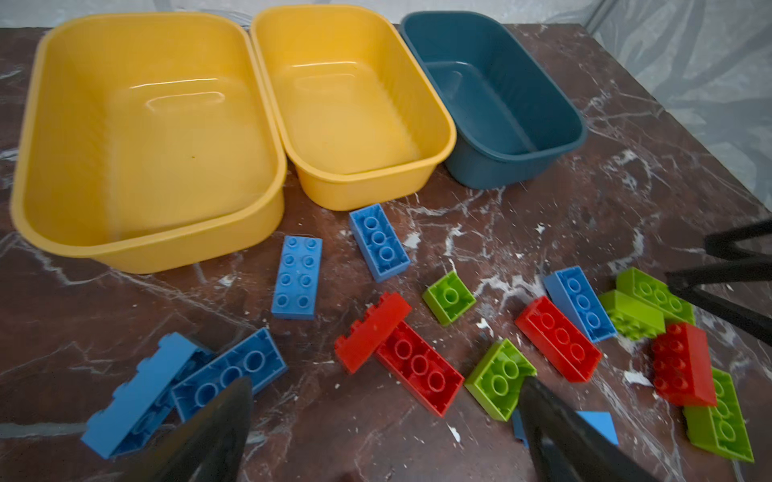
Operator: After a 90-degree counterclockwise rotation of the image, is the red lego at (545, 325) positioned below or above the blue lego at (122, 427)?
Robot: above
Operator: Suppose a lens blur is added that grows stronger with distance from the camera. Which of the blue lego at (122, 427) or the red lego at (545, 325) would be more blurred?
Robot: the red lego
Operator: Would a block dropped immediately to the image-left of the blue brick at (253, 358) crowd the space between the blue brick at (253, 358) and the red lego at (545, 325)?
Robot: no
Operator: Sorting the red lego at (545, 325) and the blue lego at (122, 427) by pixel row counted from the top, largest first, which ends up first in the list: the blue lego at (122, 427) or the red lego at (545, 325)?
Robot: the blue lego
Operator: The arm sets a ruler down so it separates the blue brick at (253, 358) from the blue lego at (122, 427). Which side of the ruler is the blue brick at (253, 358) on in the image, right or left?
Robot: right
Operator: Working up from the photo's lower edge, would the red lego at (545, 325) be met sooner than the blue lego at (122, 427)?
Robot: no
